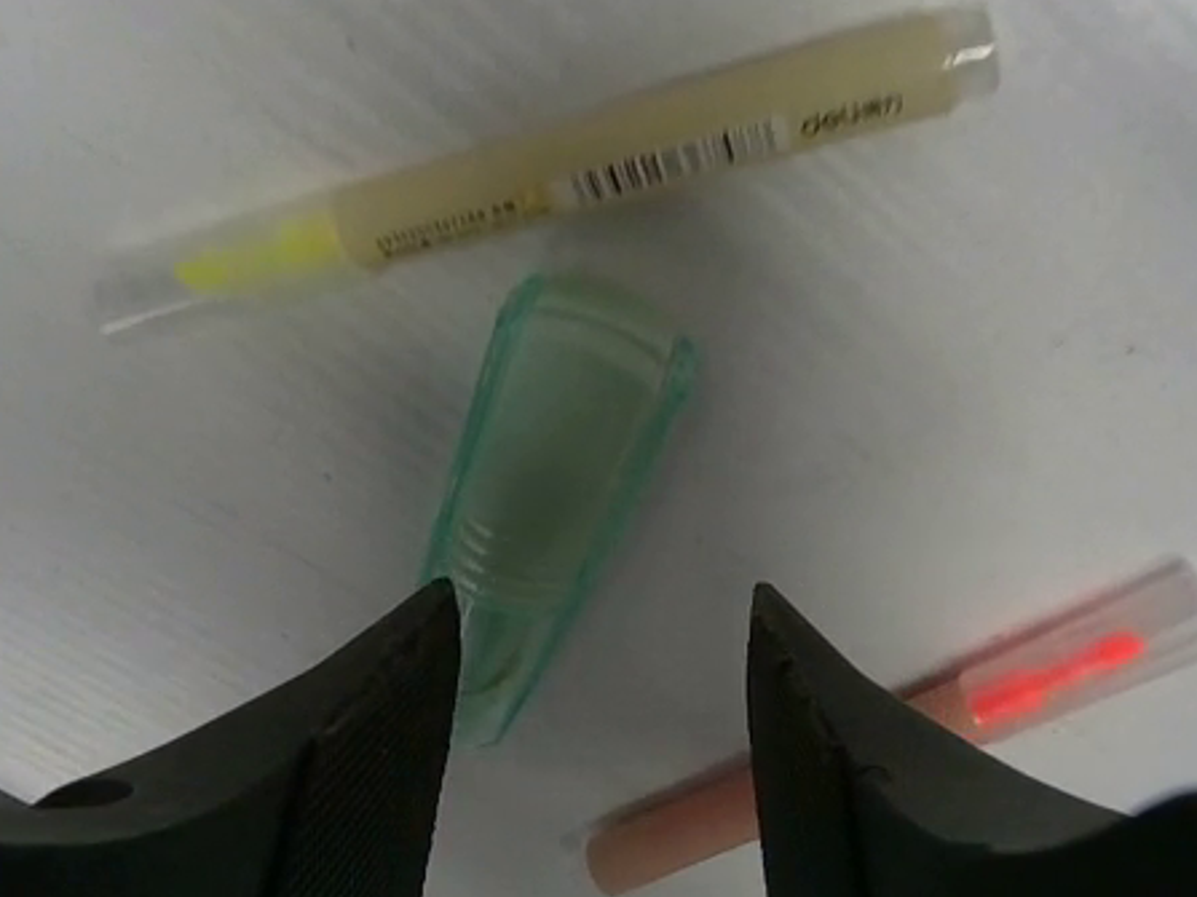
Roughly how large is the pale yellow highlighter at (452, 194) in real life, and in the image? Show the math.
Physical size ≈ 12.4 cm
Endpoints: (98, 294), (993, 43)
Size in the image = √((993 - 98)² + (294 - 43)²) = 930 px
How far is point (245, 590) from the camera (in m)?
0.175
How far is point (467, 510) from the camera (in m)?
0.152
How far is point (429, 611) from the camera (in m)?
0.132
